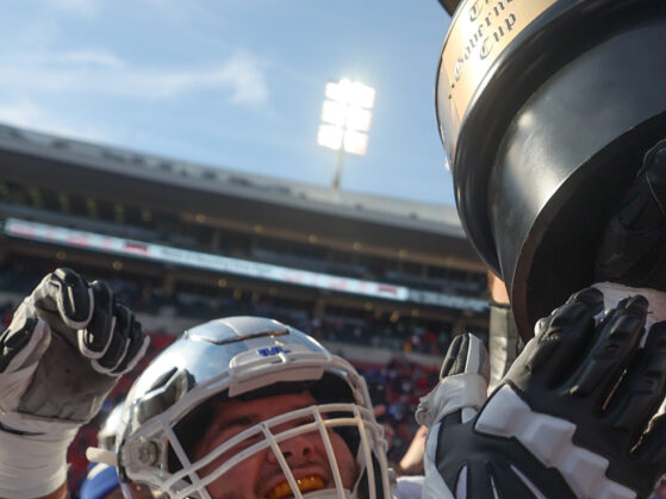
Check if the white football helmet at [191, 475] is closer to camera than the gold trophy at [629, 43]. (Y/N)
N
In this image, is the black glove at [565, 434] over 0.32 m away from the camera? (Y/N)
Y
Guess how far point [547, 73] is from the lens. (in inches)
31.6 in.
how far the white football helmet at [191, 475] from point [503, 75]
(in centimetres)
They're about 59.6 cm apart.
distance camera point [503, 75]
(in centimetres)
Maybe 81.4 cm.
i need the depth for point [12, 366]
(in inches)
The camera is 46.5 in from point [12, 366].
